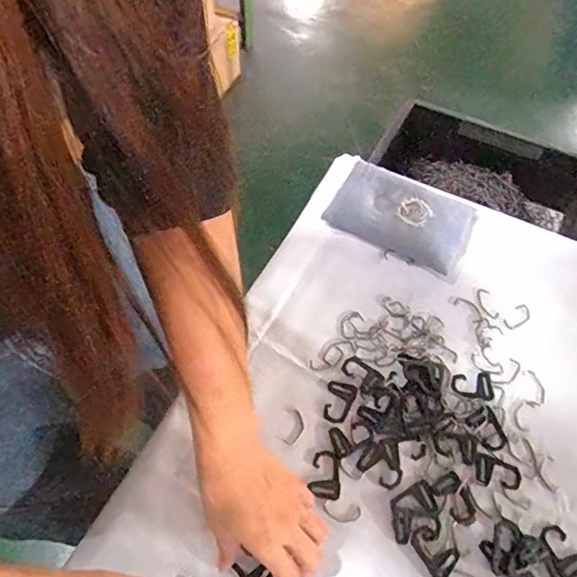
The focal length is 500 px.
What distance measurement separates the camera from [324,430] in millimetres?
486

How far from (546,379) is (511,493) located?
0.428ft

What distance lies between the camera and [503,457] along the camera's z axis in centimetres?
47.2

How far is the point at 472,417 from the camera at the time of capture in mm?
491

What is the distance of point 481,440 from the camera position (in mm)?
480

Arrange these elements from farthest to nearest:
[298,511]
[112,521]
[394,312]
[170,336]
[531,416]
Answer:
[394,312] → [531,416] → [112,521] → [298,511] → [170,336]

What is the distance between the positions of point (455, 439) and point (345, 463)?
0.111m

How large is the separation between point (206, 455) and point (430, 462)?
225mm

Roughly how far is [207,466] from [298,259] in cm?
28.7

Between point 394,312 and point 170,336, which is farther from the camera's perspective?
point 394,312

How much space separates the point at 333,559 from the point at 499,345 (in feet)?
0.913

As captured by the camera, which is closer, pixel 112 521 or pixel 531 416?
pixel 112 521

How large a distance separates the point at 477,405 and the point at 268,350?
0.221 metres

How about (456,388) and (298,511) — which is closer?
(298,511)

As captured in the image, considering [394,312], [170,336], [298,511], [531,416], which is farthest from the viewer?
[394,312]

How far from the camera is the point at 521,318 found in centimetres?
55.5

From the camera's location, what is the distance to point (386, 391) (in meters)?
0.505

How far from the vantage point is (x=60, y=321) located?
37.0 cm

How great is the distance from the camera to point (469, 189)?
78.0cm

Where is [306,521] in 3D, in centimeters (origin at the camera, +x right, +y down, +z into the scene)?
(1.5, 18.6, 39.8)

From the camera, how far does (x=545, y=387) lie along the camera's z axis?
1.679 feet

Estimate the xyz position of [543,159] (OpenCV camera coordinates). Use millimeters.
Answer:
(415, -209, 793)

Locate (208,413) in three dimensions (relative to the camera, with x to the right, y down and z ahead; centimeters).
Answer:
(-5.6, 8.9, 35.7)
